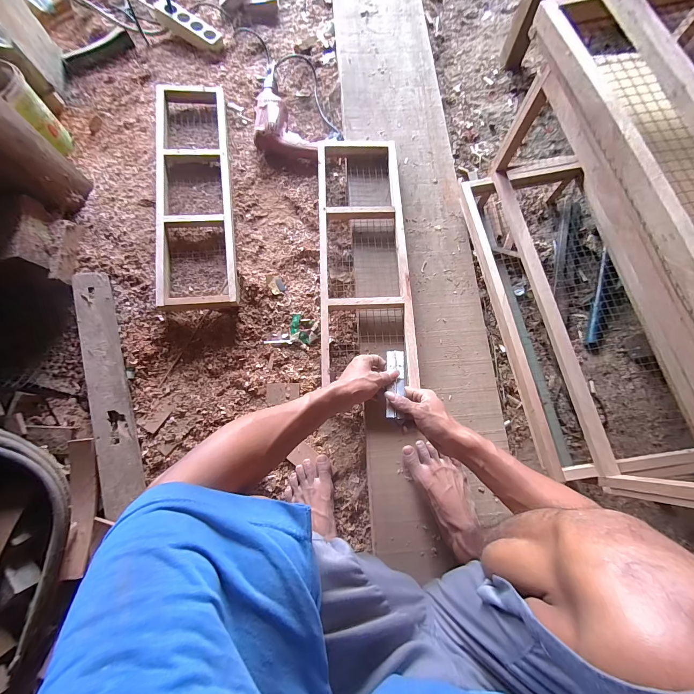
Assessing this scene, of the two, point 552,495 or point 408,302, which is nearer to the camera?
point 552,495

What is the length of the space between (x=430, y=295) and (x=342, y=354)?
23.8 cm

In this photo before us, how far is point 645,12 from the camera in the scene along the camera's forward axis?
36.6 centimetres

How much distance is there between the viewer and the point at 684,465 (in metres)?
0.489

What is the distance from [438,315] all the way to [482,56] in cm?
91.7

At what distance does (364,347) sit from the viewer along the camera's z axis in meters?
0.640

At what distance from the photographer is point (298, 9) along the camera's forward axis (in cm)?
101.5

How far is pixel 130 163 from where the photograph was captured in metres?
0.771

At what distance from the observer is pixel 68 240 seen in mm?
662

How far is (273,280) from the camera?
0.725 metres

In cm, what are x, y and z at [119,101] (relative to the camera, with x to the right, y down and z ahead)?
(-63.4, -68.4, 85.3)

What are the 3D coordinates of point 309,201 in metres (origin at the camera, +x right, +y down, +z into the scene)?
(-0.097, -0.374, 0.786)

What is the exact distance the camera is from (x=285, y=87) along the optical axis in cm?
89.9

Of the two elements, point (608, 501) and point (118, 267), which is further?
point (118, 267)

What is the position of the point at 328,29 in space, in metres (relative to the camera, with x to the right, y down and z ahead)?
(-0.059, -1.007, 0.969)

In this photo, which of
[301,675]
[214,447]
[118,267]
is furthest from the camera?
[118,267]

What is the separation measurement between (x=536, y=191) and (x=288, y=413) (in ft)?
2.943

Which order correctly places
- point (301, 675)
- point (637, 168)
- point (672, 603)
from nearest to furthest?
point (672, 603) < point (301, 675) < point (637, 168)

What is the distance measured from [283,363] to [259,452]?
39.6 cm

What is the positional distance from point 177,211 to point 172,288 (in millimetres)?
199

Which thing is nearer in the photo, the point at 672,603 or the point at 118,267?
the point at 672,603

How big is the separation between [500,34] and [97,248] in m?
1.361

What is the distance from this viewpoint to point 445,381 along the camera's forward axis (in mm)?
635
